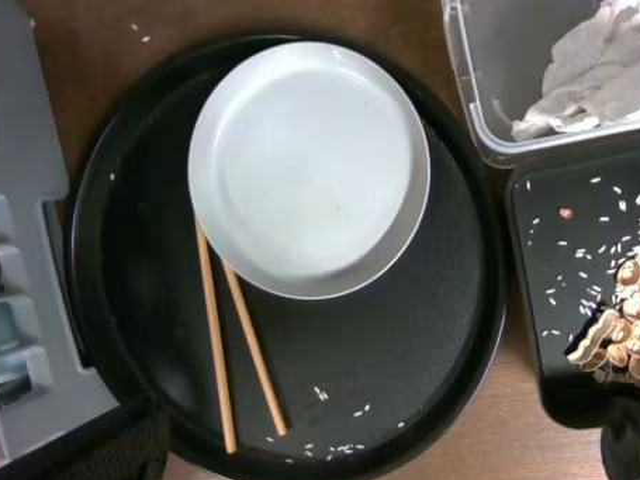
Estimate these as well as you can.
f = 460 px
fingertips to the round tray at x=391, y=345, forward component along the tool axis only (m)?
approximately 0.226 m
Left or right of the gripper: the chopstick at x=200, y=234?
left
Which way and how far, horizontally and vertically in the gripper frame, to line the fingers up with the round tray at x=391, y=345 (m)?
right 0.005 m and down 0.146 m
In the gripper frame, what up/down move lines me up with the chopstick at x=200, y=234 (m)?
down 0.072 m
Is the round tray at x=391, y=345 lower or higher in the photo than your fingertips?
higher
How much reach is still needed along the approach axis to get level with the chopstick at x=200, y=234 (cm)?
approximately 27.6 cm
